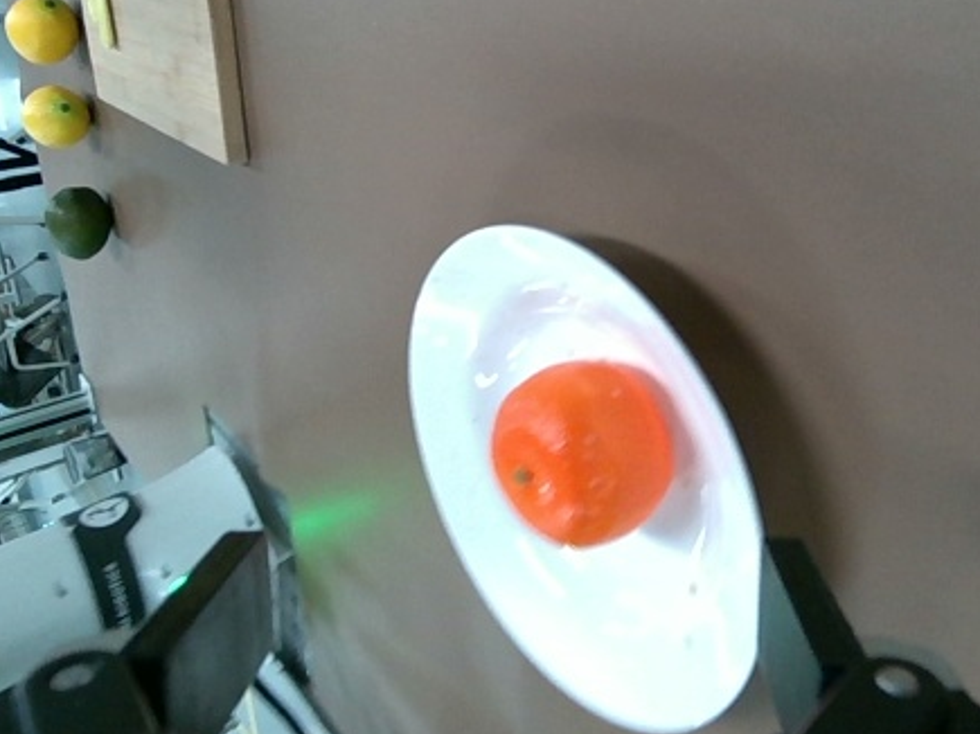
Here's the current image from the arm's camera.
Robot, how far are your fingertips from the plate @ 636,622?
22.7 cm
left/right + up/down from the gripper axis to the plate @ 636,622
3.6 cm right, 12.3 cm down
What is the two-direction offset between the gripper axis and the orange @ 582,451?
1.3 cm right, 3.2 cm down
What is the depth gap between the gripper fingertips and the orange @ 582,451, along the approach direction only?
14.6 cm
